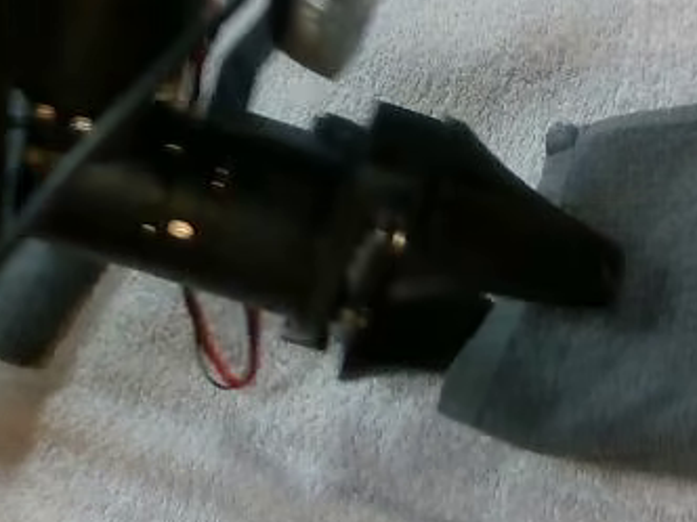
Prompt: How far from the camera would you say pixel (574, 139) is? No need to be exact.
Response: about 46 centimeters

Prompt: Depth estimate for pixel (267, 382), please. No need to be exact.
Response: about 50 centimeters

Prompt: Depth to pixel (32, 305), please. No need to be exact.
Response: about 57 centimeters

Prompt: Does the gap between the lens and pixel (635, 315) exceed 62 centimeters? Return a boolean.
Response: false

